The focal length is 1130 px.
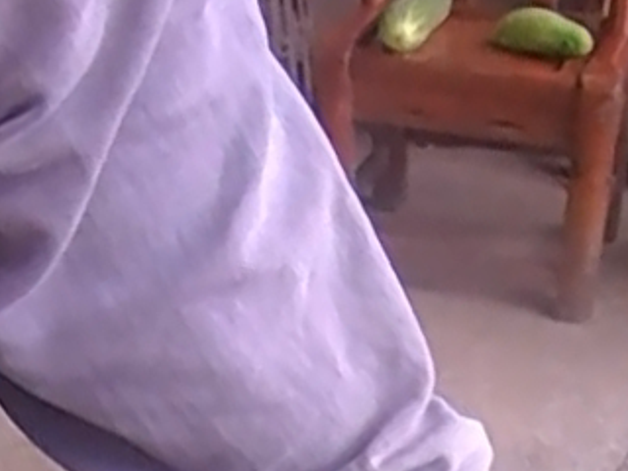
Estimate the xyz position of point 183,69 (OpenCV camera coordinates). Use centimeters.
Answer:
(-3.0, -3.9, 27.5)

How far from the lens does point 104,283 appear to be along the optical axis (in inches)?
11.30

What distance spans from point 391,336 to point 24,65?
0.131 m

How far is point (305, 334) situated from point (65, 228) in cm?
7.8

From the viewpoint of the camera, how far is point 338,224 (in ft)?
1.051

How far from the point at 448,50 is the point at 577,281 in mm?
355

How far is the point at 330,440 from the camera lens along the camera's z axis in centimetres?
32.1

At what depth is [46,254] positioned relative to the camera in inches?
10.60

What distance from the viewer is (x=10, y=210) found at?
26.5cm

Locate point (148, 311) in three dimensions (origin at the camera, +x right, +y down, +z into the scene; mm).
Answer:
(-41, 19, 289)

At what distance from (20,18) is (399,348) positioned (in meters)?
0.141

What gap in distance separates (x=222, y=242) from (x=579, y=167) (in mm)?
1100

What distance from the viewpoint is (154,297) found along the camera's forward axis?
28.8 cm

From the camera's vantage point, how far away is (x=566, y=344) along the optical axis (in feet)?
4.606

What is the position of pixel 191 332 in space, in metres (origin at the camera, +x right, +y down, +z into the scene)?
(-0.031, 0.025, 0.291)

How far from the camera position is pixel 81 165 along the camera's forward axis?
0.852 feet

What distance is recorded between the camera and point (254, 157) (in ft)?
0.959

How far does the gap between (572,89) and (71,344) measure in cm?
113.6
